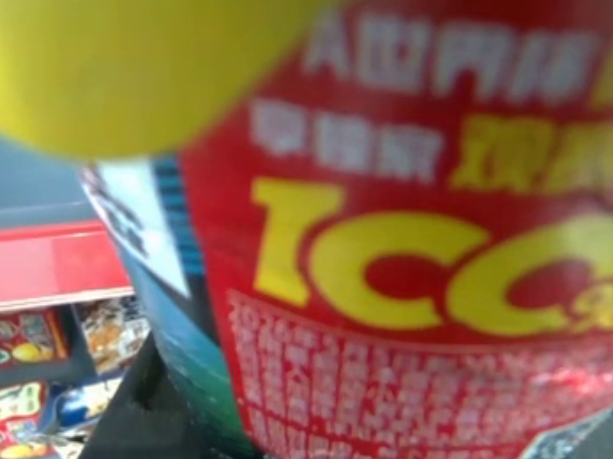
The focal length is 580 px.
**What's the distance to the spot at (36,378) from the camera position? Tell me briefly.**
60.8 cm.

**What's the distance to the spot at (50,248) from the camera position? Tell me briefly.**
25.6 cm.

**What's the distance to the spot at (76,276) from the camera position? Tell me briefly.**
26.8 cm.

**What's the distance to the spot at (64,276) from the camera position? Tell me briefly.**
26.6 cm.

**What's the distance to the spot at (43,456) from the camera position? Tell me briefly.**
56.5 cm.

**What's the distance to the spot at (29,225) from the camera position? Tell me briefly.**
25.6 cm.

